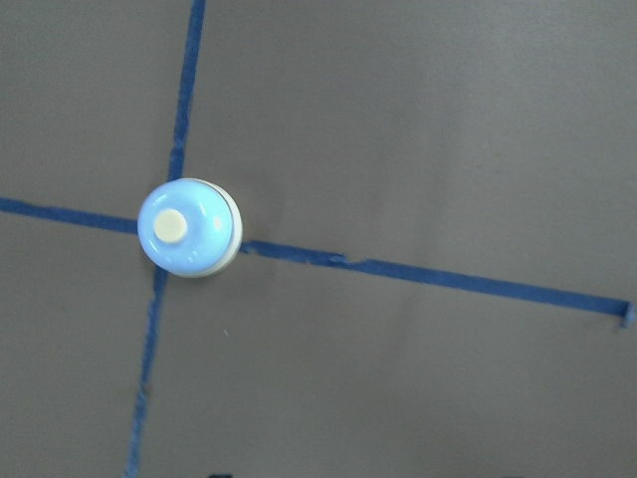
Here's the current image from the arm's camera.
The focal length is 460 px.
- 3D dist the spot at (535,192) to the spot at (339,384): 0.179 m
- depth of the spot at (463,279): 0.300 m
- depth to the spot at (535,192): 0.296 m
